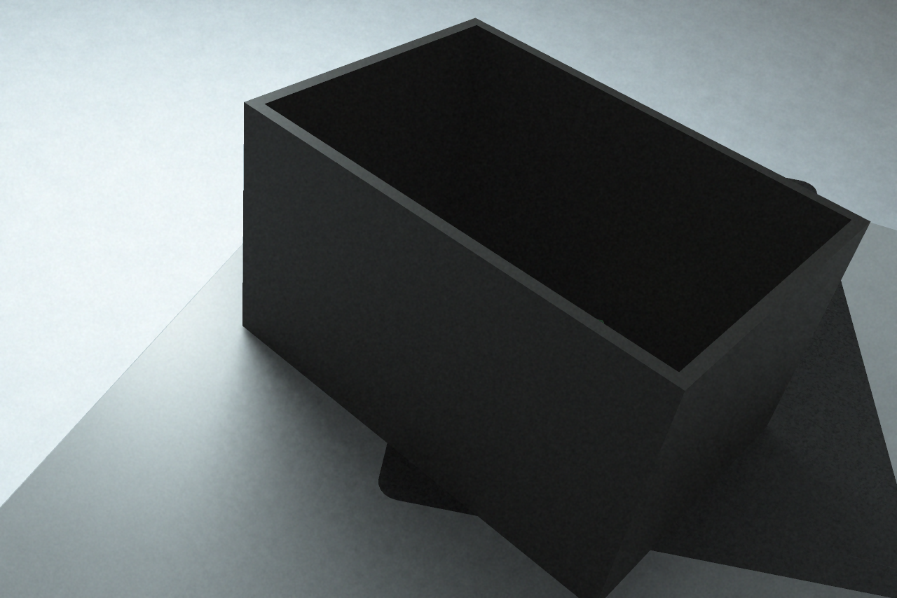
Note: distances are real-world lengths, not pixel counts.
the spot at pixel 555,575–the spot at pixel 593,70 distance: 219.4 cm
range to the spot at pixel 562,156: 87.5 cm
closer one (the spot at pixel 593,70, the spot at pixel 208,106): The spot at pixel 208,106
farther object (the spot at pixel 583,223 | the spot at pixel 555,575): The spot at pixel 583,223
